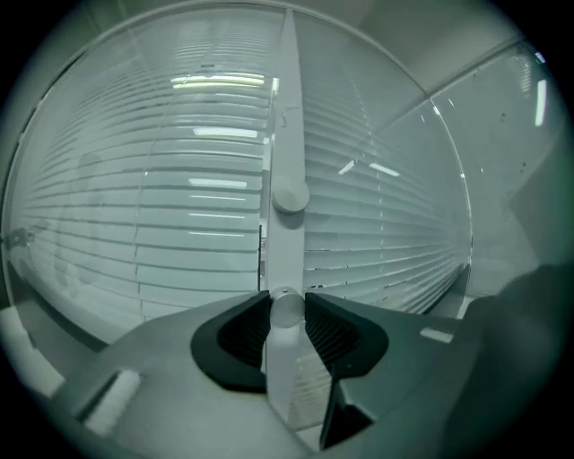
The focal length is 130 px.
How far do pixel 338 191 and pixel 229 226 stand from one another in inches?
5.34

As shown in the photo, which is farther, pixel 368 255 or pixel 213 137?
pixel 368 255

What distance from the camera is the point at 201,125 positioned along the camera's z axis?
0.393 feet

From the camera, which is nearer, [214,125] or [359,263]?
[214,125]

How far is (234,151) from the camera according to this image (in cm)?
13.1

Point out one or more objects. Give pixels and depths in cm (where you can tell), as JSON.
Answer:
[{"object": "slatted blinds", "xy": [178, 224], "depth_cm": 11.3}, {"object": "white blind wand", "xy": [285, 359]}]

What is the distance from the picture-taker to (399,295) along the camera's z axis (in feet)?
0.640

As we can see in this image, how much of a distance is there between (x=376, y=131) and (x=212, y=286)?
0.354 meters

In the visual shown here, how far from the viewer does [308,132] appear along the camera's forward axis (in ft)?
0.522

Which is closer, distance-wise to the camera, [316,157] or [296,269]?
[296,269]

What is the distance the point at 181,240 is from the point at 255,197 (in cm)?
8.6

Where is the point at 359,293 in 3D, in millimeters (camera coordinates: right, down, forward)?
(102, 94, 168)

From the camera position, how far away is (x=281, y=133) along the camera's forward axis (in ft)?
0.384

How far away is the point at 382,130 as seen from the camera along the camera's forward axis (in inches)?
8.16

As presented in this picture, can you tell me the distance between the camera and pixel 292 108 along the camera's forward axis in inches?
4.84

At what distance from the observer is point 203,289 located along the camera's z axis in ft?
0.376

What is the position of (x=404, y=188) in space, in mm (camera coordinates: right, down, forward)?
(228, -76, 209)

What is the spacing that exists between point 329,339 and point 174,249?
5.97 inches
